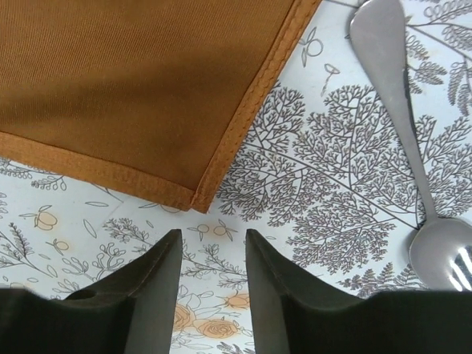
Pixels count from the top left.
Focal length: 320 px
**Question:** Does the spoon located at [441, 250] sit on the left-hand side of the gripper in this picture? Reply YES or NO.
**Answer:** NO

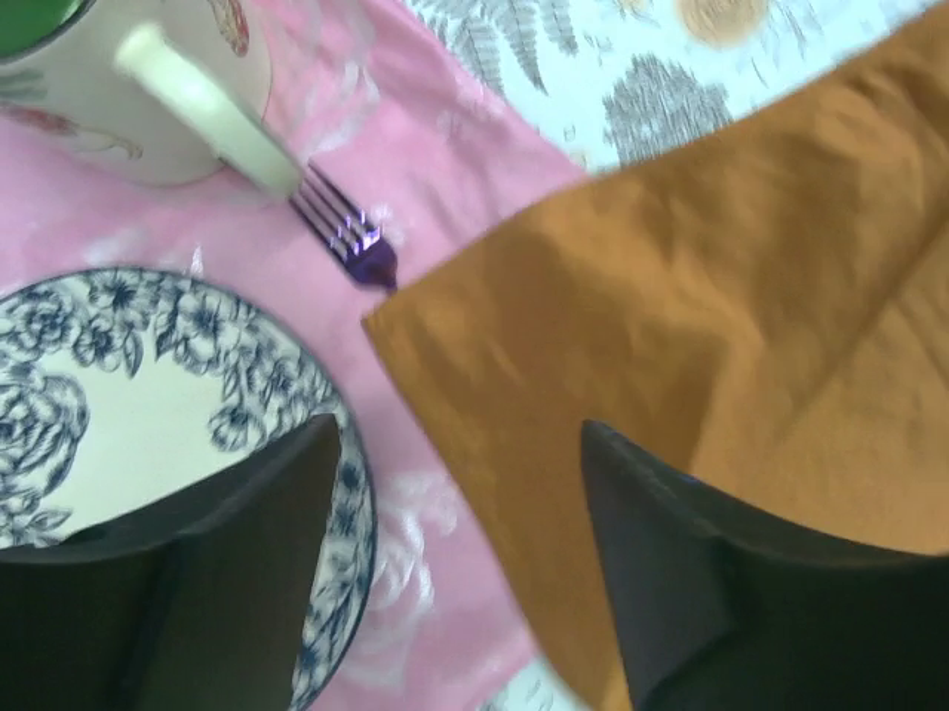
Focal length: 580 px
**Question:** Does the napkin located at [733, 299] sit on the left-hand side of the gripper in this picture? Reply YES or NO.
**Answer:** NO

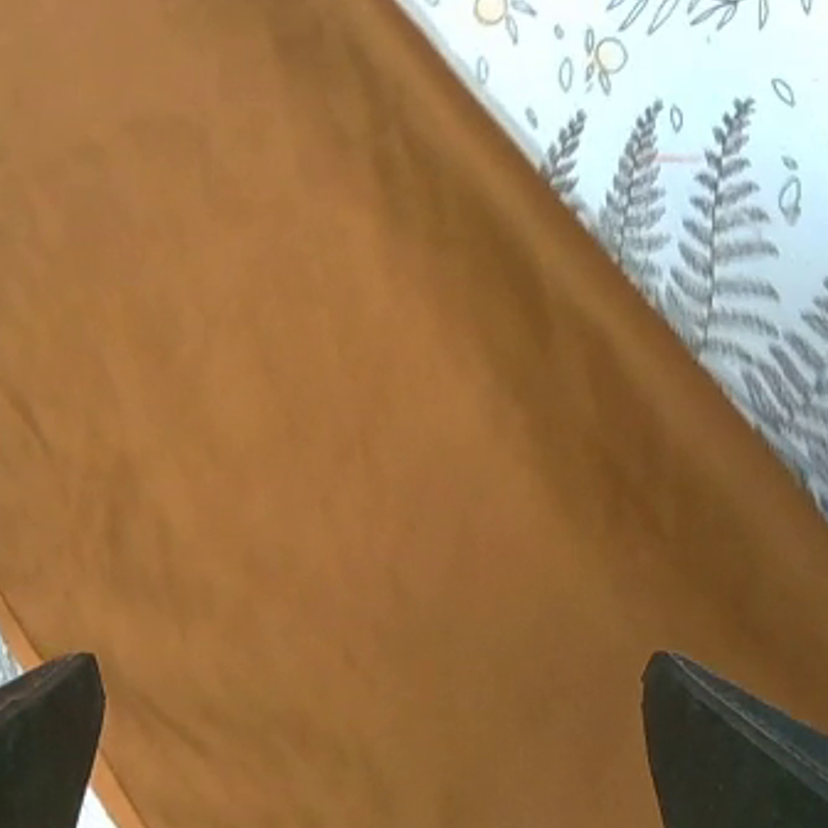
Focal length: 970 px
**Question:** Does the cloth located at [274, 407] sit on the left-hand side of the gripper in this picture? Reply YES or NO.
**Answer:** YES

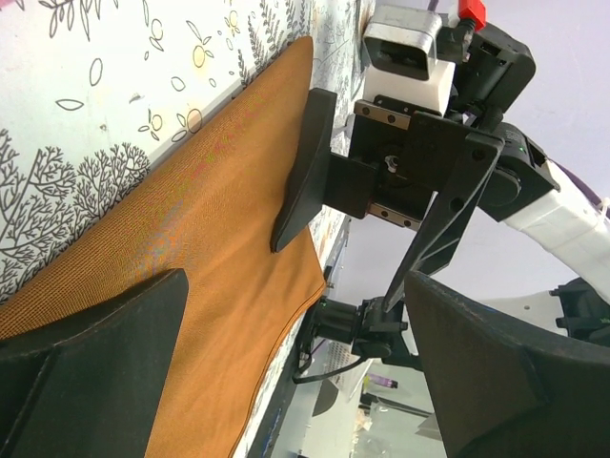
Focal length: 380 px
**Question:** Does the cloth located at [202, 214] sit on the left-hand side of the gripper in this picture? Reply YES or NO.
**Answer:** YES

